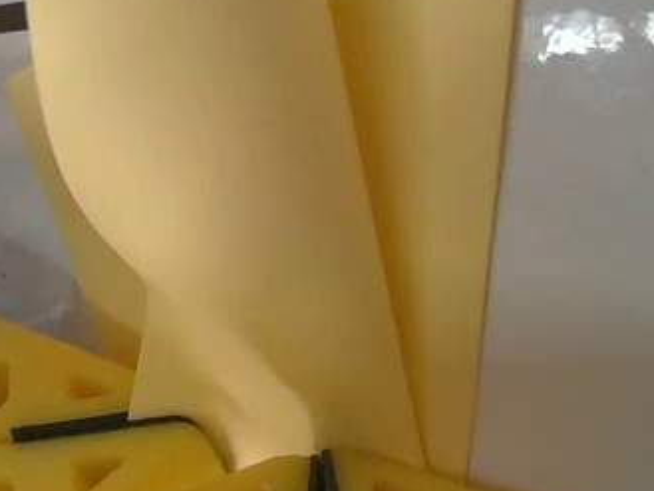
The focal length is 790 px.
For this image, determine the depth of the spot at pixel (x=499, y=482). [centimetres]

8.0 centimetres

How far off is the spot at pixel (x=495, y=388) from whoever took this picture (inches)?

3.0 inches

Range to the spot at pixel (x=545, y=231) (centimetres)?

6.9 centimetres

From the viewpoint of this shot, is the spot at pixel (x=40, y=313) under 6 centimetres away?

Nope

